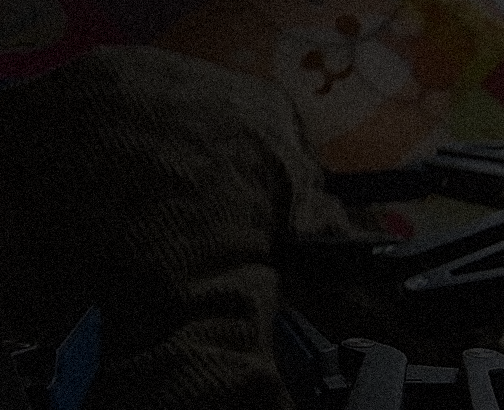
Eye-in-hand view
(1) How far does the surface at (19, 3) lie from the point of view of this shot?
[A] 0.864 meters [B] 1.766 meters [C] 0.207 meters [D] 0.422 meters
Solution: D
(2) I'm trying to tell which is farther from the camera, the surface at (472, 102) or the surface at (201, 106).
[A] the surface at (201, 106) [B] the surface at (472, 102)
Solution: B
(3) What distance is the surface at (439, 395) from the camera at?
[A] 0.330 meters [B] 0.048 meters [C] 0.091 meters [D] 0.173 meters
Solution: C
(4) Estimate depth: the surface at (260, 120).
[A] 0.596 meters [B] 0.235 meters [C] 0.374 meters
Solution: B
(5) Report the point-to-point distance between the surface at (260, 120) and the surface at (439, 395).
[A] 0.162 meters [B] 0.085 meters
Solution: A
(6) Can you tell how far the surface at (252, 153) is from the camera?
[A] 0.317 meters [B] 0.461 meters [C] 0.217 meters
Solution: C
